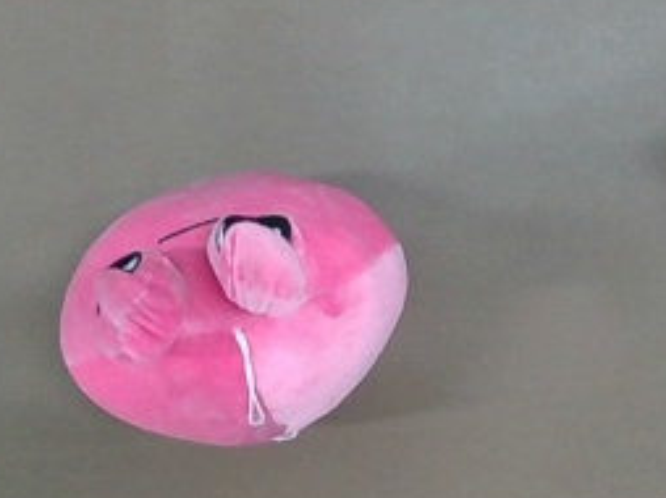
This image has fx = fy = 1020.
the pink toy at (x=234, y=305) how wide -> roughly 0.164 meters
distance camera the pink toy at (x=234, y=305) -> roughly 0.481 meters
